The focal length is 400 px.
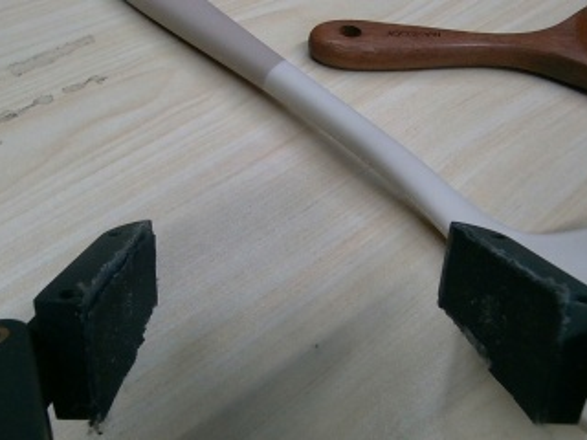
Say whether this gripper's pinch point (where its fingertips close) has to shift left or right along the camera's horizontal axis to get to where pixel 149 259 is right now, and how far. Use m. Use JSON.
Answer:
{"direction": "left", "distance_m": 0.033}

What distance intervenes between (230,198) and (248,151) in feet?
0.07

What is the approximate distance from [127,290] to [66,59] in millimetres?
142

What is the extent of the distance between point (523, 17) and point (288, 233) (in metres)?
0.19

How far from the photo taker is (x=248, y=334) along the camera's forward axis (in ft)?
0.41

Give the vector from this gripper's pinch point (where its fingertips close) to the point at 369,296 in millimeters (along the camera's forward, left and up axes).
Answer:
(21, -24, -18)

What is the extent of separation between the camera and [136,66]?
0.559ft

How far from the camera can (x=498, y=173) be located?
16.8 cm

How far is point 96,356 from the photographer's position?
6.4cm

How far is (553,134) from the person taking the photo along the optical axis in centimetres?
18.2

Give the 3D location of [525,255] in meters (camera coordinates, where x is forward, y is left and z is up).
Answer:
(0.080, -0.045, -0.007)

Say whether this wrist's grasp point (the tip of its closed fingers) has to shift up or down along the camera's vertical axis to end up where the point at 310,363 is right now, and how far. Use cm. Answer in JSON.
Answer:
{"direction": "down", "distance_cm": 3.6}

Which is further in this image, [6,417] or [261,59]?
[261,59]

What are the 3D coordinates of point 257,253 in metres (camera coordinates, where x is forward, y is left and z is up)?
(0.137, 0.013, -0.012)

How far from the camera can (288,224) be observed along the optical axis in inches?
5.66

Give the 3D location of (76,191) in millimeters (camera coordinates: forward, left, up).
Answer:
(138, 79, 10)

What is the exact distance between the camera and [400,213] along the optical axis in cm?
15.2

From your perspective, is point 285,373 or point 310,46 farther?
point 310,46

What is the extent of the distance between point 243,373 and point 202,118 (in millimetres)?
100

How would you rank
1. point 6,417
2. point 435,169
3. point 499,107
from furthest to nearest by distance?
1. point 499,107
2. point 435,169
3. point 6,417

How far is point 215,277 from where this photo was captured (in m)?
0.13

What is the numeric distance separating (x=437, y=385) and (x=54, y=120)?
0.17 metres

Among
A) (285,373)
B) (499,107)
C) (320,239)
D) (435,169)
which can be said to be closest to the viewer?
(285,373)

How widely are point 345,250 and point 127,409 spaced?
3.34 inches

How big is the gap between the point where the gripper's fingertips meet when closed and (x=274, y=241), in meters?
0.03

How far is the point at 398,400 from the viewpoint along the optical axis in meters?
0.12

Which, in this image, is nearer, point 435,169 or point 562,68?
point 435,169
